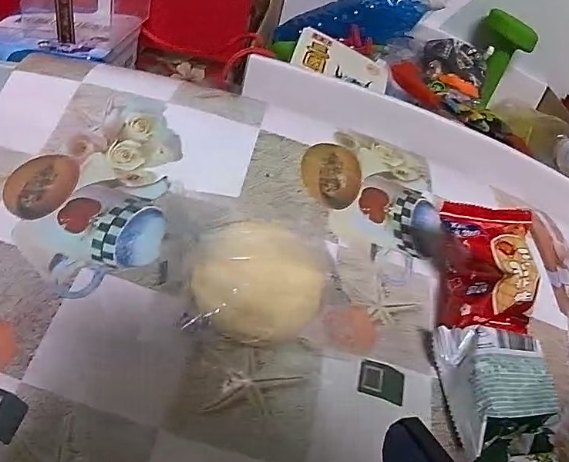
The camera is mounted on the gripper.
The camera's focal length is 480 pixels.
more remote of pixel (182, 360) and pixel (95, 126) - Pixel (95, 126).
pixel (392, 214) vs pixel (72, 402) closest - Pixel (72, 402).
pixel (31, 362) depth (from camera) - 17 centimeters.
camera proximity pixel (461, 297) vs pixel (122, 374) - Pixel (122, 374).
